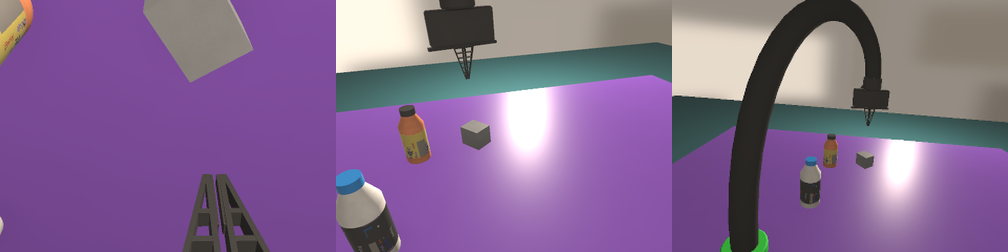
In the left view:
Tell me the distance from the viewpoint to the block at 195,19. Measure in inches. Looks like 8.2 in.
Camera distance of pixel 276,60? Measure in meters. Looks like 0.273 m.
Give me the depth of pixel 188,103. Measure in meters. Pixel 188,103 sits about 0.295 m away.
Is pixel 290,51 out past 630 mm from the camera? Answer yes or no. no
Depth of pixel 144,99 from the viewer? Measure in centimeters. It's roughly 29.2 cm from the lens.
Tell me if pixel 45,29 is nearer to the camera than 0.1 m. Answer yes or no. no
